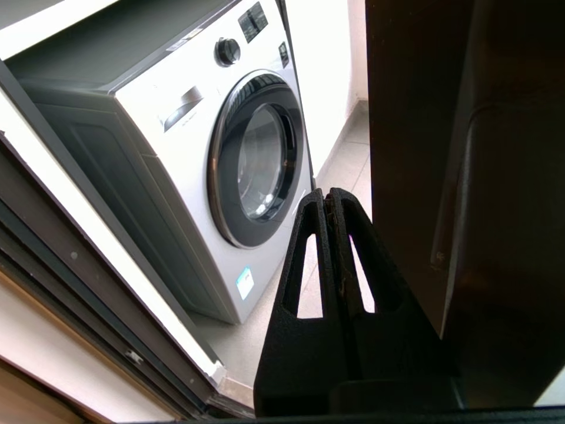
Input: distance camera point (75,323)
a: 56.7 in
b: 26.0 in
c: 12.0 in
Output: b: 26.0 in
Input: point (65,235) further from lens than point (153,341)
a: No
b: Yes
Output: a: No
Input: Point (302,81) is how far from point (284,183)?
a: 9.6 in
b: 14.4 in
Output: b: 14.4 in
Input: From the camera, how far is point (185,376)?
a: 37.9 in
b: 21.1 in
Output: a: 37.9 in
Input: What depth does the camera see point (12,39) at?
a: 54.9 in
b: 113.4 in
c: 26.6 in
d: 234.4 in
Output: c: 26.6 in
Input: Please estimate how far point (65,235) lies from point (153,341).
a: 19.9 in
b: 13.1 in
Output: b: 13.1 in
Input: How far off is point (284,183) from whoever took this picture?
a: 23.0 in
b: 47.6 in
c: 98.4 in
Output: b: 47.6 in
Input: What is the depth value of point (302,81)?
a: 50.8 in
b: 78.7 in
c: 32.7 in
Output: a: 50.8 in
